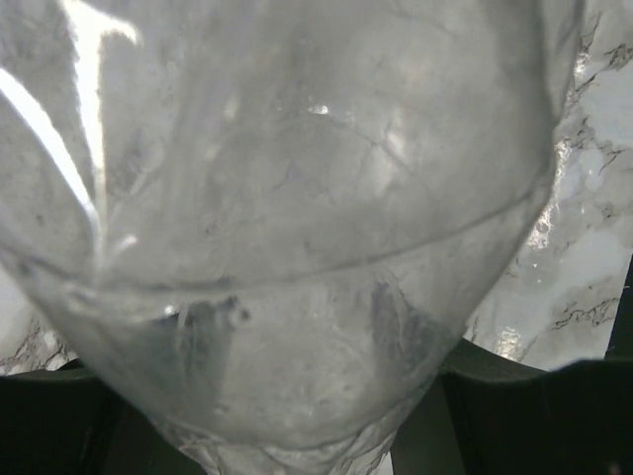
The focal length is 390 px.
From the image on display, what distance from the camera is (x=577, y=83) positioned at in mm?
258

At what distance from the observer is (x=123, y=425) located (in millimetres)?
65

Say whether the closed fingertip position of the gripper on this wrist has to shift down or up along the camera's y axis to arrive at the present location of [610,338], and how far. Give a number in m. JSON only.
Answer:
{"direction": "down", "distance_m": 0.042}

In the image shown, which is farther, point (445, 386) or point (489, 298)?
point (489, 298)

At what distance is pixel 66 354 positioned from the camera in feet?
1.07

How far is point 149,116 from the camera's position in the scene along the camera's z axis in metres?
0.36

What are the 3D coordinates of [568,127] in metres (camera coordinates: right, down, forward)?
(0.167, -0.077, 0.256)

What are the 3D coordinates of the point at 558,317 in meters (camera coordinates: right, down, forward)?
(0.153, 0.048, 0.245)

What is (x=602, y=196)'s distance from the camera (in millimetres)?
247

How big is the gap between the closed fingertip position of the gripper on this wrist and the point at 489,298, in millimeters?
161

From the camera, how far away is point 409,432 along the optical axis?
0.294 ft

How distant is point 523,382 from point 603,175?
0.27 m

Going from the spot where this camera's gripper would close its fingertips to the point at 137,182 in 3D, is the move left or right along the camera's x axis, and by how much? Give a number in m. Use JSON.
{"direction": "left", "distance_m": 0.166}

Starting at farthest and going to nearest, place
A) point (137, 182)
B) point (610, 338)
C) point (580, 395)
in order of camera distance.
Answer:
point (137, 182) > point (610, 338) > point (580, 395)

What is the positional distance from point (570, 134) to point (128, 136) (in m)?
0.37

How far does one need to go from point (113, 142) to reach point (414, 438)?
0.38 m

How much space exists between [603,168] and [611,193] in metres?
0.02

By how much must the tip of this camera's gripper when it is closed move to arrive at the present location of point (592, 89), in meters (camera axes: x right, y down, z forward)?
(0.189, -0.121, 0.107)

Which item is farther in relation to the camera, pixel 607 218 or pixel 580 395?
pixel 607 218

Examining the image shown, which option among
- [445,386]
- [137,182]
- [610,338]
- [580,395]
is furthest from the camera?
[137,182]

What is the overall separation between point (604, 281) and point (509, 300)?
5.8 cm

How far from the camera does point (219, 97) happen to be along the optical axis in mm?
365

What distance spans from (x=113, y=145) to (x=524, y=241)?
365 millimetres

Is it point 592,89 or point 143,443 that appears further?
point 592,89

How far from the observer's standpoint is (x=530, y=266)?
0.25 meters

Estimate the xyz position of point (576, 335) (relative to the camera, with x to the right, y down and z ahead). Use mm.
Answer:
(162, 59, 242)

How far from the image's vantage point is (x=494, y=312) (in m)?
0.25
